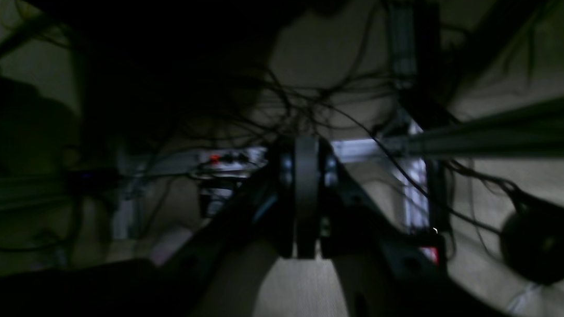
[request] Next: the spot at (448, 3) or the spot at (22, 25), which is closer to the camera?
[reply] spot at (448, 3)
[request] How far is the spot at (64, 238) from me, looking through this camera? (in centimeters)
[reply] 87.0
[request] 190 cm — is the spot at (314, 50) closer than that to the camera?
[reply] Yes.
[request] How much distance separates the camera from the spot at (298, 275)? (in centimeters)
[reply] 80.5
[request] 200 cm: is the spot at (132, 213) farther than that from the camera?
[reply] No.
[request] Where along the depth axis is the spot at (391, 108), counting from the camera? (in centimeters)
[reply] 74.8
